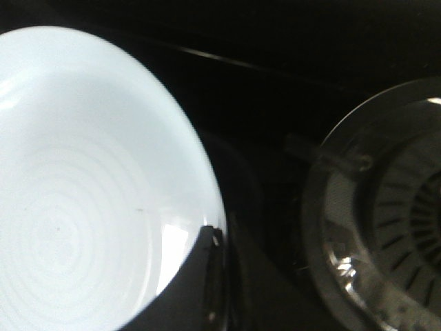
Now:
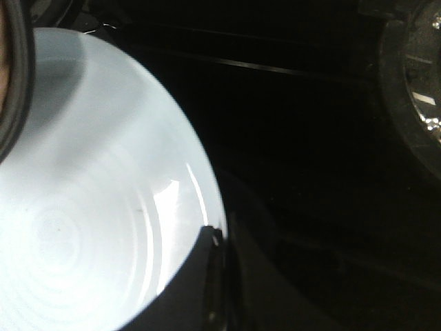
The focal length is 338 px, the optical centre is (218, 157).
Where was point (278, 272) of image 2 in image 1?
on the gripper
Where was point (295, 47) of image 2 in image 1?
[227, 167]
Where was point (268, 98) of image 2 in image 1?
hidden
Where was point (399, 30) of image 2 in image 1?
[323, 173]
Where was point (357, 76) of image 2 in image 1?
[282, 206]
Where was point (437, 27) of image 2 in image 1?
[360, 172]
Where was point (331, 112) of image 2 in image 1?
[256, 241]
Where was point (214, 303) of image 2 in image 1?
on the gripper
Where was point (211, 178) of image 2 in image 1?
moved
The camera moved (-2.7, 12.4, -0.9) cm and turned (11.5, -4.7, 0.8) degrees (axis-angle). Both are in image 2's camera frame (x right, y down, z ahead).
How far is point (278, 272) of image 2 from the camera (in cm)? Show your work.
In image 1: it moves with the camera, so can't triangulate
Depth ≈ 8.3 cm
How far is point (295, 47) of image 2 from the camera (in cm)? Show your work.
In image 1: (227, 167)
Lens distortion: small
Without the rotation = (227, 167) rotated by (-11.5, 4.7, -0.8) degrees = (256, 236)
Disparity in y = 236 − 47 = 189 px
Pixels from centre = 236 − 157 = 79 px
Depth = (focal length × move down − pixels from centre × move ahead) / disparity = (338 × 12.4 − 79 × (-0.9)) / 189 = (4191.2 − (-71.1)) / 189 = 4262.3 / 189 = 22.6 cm
